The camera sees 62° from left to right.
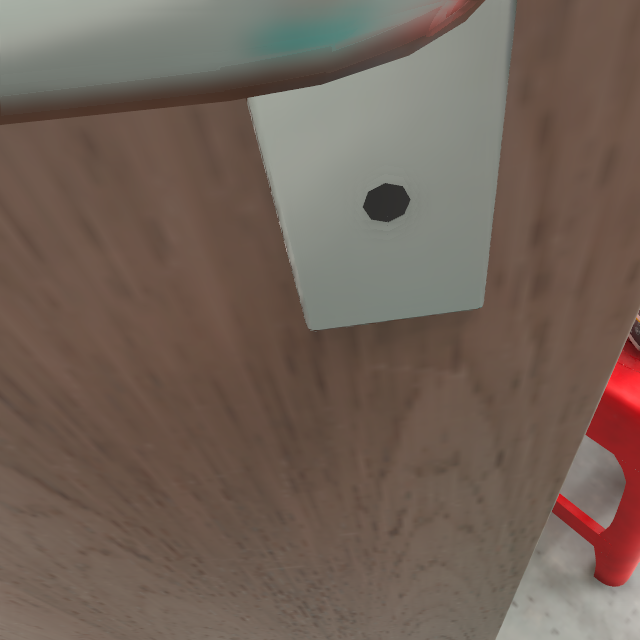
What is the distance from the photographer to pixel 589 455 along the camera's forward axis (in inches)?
40.99

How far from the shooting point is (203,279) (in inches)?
4.65

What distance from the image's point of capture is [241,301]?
0.124m

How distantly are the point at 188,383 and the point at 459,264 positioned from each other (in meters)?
0.081

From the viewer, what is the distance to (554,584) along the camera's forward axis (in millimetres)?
904

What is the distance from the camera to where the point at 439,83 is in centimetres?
8.3

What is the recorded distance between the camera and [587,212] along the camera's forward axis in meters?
0.109

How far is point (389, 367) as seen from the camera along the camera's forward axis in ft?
0.478

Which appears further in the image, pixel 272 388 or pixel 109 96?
pixel 272 388

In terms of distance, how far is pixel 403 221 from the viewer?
0.336 ft

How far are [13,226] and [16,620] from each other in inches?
12.53

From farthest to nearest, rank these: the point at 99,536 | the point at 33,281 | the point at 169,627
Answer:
the point at 169,627, the point at 99,536, the point at 33,281

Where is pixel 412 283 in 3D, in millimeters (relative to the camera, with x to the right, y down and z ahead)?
(20, -8, 115)

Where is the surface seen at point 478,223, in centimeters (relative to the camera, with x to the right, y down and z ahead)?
(3.1, -1.9, 10.3)

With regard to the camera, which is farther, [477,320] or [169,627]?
[169,627]

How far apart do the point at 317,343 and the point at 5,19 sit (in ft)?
0.389

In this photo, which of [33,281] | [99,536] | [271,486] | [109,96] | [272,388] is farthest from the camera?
[99,536]

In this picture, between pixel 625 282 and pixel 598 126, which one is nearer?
pixel 598 126

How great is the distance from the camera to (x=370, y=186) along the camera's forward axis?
0.315 ft

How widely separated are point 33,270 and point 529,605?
1006 millimetres

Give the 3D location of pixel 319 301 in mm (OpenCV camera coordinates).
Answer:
(0, -4, 118)

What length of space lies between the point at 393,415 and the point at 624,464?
68.9 centimetres

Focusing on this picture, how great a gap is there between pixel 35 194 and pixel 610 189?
0.366 feet
